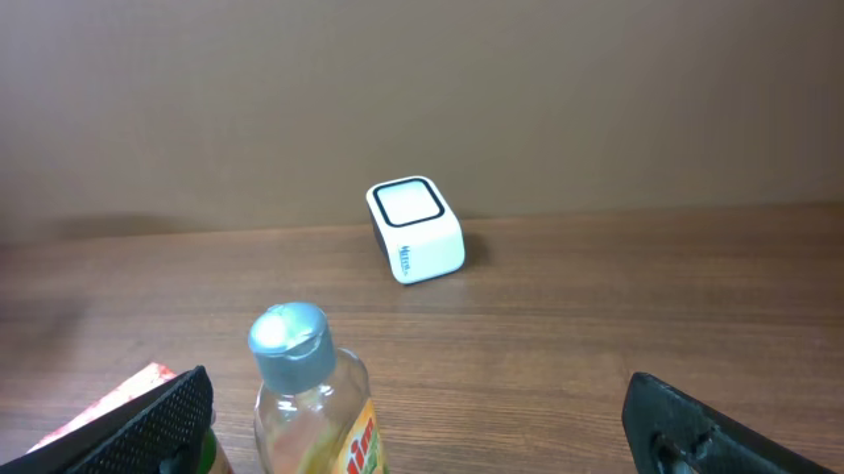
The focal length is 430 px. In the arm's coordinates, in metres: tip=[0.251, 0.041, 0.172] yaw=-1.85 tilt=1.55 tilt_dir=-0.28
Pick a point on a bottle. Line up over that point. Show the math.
Bottle: at (318, 436)
Spot straight below the gripper: below the picture
Gap right in the picture ≈ -0.050 m
Gap up in the picture ≈ 0.051 m
Picture right, in the arm's axes = (cos(yaw), sin(yaw)) = (cos(-1.85), sin(-1.85)) = (-0.276, -0.961)
Picture up, in the arm's axes = (-sin(yaw), cos(yaw)) = (0.961, -0.276)
Move = gap right * picture right + gap up * picture up = -0.050 * (-0.276, -0.961) + 0.051 * (0.961, -0.276) = (0.063, 0.034) m
Goal = tip + move = (0.251, 0.041) + (0.063, 0.034) = (0.314, 0.075) m
Length of the move = sqrt(0.063^2 + 0.034^2) = 0.072 m
Already lined up (within 0.02 m)? 0.072 >= 0.02, so no
